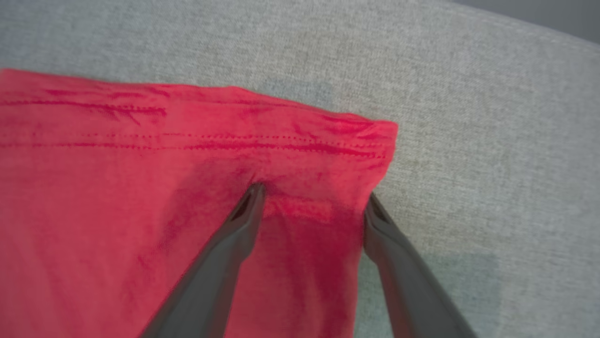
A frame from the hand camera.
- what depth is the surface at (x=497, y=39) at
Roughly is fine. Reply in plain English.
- The surface at (x=497, y=39) has a depth from the camera of 0.10 meters.
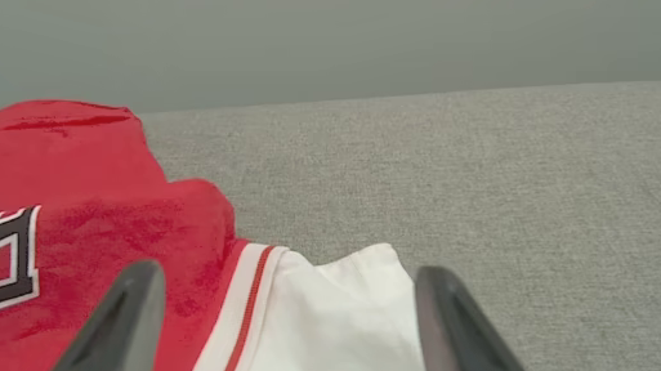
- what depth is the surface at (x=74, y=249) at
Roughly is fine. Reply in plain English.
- The surface at (x=74, y=249) has a depth from the camera of 0.23 meters.
